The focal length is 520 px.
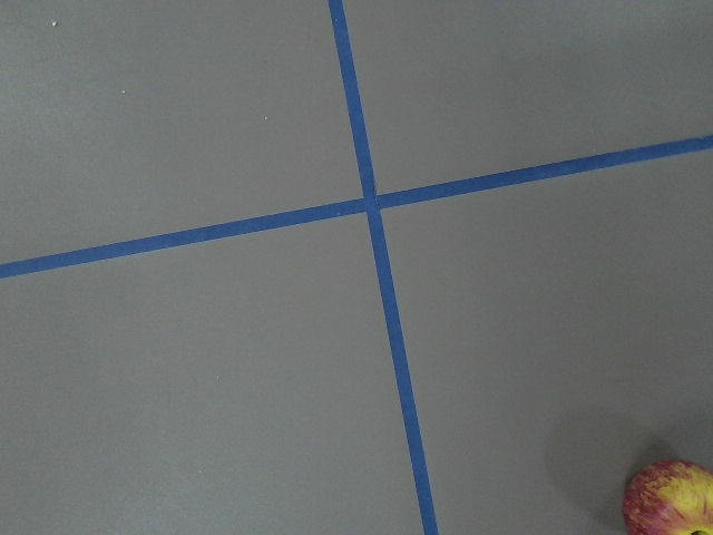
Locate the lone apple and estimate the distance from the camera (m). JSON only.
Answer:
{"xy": [671, 499], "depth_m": 0.341}

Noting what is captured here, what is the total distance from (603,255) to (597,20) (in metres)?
0.167

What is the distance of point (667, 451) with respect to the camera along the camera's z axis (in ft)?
1.208

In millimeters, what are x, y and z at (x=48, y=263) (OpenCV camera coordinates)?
(-225, -4, 377)

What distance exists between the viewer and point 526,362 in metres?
0.370

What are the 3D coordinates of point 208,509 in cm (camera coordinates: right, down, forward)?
(-10.8, 17.5, 37.7)

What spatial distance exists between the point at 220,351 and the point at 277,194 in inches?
4.78

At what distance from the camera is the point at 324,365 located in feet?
1.226

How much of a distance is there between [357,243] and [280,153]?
0.280ft

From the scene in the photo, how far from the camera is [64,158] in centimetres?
37.6

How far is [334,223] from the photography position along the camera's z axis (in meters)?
0.372

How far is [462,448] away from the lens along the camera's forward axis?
37.2 cm

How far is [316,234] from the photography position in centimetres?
37.2

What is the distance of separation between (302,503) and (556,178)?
0.972ft

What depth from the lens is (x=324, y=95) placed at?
14.59 inches
